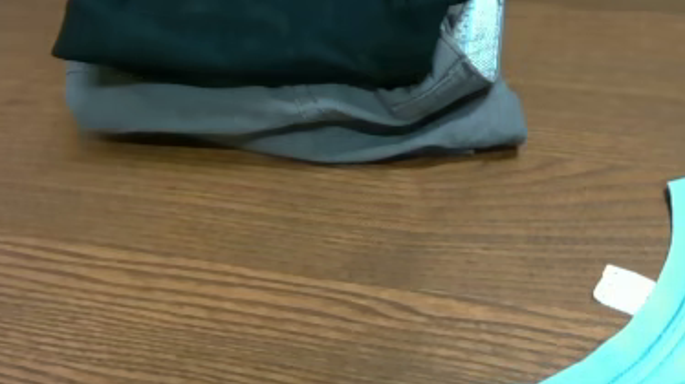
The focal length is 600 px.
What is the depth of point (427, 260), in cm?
29.4
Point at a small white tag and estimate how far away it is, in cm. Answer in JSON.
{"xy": [623, 288], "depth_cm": 28.2}
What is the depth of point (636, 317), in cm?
26.8
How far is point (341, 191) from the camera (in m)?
0.334
